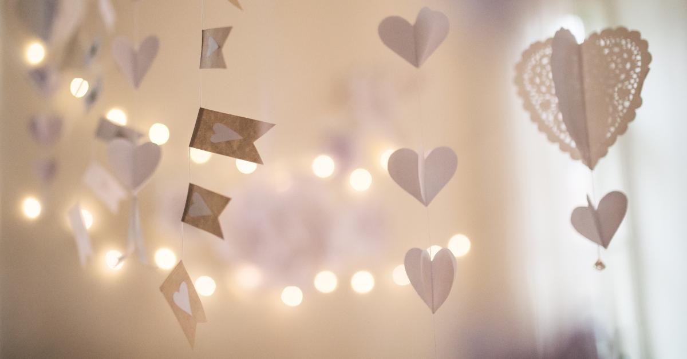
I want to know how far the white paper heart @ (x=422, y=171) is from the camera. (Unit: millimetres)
roughly 490 millimetres
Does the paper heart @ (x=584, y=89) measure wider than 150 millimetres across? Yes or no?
no
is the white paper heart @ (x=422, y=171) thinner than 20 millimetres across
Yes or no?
no
